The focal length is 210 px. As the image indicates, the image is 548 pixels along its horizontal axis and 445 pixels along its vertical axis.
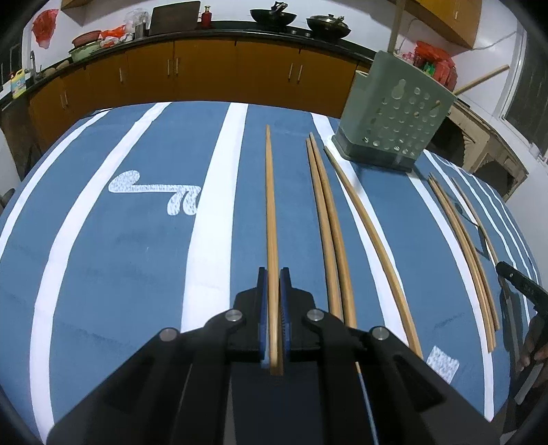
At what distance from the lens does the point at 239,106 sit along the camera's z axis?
0.956 feet

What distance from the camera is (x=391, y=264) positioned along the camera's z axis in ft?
0.489

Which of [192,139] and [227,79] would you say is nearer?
[192,139]

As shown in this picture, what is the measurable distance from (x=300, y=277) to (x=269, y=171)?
0.347ft

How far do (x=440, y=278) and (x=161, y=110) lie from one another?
0.418 metres

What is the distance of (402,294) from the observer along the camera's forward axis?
0.134 m

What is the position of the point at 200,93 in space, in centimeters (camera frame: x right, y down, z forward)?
(-47.6, -83.0, 111.8)

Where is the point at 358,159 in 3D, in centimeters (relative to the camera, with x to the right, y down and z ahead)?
(10.7, -8.0, 24.4)

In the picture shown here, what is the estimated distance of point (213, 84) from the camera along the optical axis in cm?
108.3

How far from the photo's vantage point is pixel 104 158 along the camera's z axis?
177 mm

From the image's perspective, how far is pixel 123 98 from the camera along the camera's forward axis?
1.013 metres

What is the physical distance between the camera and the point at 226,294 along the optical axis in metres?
0.119

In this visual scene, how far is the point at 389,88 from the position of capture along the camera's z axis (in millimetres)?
163

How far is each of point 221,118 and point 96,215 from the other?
20.4 centimetres

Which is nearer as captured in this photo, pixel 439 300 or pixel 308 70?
pixel 439 300

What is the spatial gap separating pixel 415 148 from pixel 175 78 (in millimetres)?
1382

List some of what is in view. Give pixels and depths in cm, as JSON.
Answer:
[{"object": "single chopstick", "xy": [271, 205], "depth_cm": 16.7}, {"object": "bench", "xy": [119, 257], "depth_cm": 11.7}]
